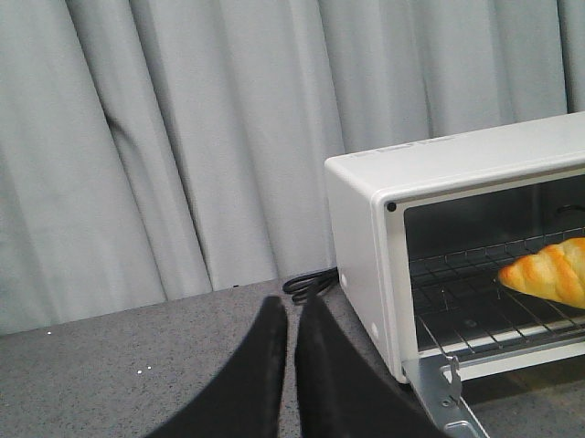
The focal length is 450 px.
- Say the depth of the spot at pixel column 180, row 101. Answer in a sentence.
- That's 63.0 centimetres.
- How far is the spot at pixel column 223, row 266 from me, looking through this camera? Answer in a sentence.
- It's 70.4 centimetres away.
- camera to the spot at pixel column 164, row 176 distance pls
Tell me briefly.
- Depth: 64.9 centimetres.
